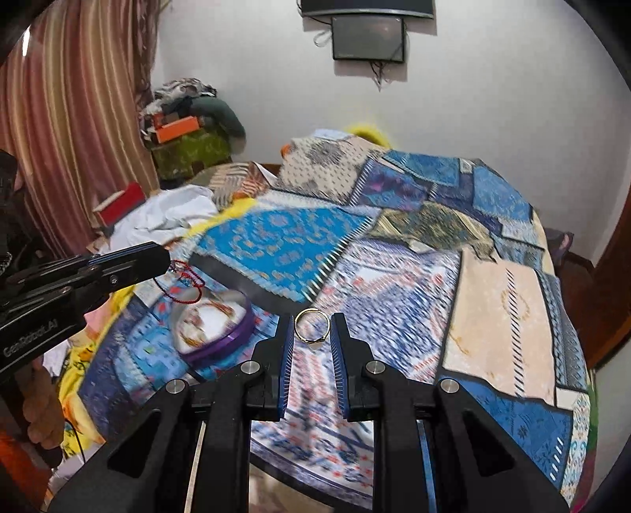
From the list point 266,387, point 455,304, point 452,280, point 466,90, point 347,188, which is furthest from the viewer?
point 466,90

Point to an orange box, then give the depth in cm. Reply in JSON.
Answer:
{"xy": [178, 126], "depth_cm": 118.8}

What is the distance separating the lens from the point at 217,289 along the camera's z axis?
315 millimetres

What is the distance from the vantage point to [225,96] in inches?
56.03

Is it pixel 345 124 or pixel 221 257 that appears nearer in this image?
pixel 221 257

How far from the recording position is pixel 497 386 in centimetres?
15.3

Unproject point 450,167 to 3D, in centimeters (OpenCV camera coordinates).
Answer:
(47.0, -30.6, 65.6)

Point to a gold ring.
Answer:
[312,329]

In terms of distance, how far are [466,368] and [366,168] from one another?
1.860 ft

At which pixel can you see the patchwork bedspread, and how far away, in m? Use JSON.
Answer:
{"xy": [413, 252], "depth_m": 0.336}

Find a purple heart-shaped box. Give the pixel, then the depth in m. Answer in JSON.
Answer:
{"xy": [215, 327], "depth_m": 0.244}

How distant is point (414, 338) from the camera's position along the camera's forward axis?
202 mm

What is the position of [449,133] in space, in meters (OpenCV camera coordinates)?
(0.814, -0.731, 1.079)

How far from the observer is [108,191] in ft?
4.167

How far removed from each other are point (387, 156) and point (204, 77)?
164.6 cm

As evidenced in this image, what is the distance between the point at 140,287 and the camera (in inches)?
15.14

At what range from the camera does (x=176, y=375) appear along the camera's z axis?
0.217 metres

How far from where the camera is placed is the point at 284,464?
0.120 m

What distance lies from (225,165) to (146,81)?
1.399 metres

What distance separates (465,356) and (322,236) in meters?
0.273

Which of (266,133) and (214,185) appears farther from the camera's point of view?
(266,133)
